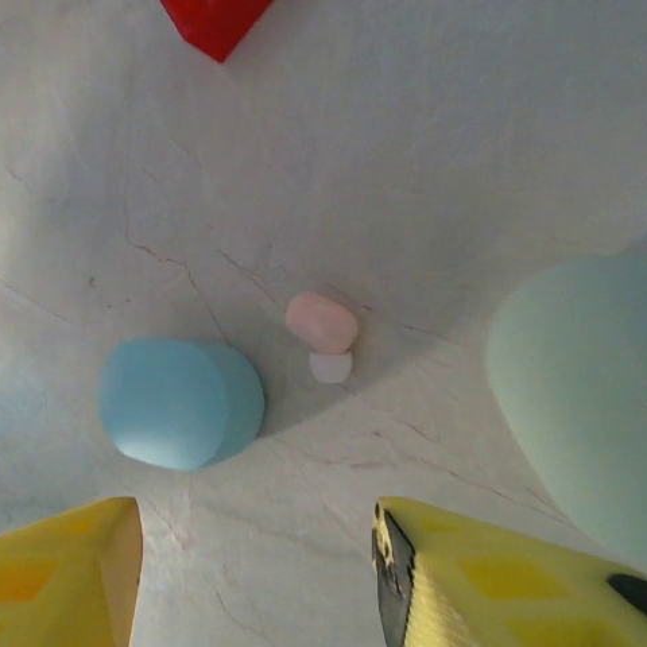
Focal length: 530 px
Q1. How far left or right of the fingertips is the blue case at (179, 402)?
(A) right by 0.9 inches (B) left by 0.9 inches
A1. B

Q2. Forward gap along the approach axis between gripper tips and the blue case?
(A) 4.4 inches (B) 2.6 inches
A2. B

